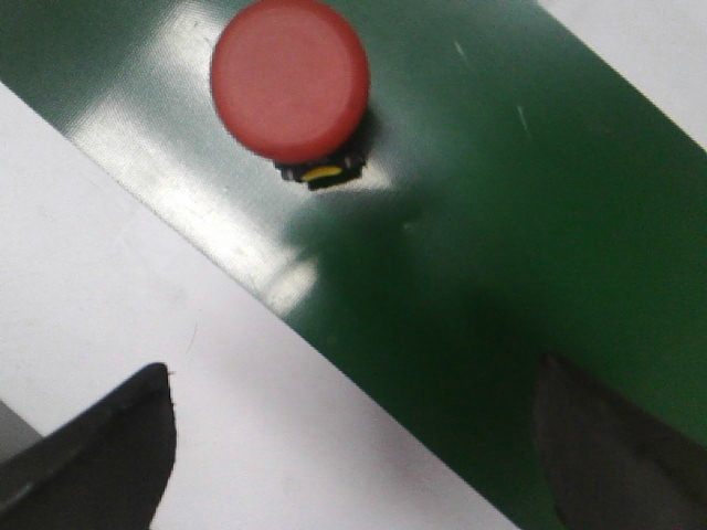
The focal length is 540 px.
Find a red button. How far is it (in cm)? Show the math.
Pixel: (291, 77)
Edges: (211, 82), (369, 82)
Apparent size = 369 - 211 = 158 px
Real size: about 3.3 cm
Distance = focal length * real size / apparent size = 540 * 3.3 / 158 = 11.3 cm
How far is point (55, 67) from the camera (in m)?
0.20
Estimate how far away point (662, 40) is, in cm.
26.1
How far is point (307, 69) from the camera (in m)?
0.11
